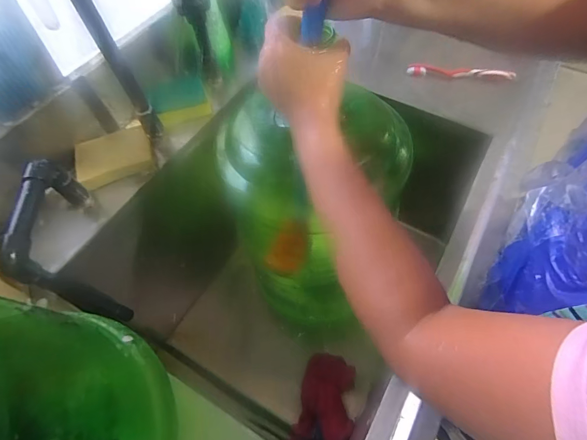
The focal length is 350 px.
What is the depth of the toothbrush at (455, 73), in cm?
62.4
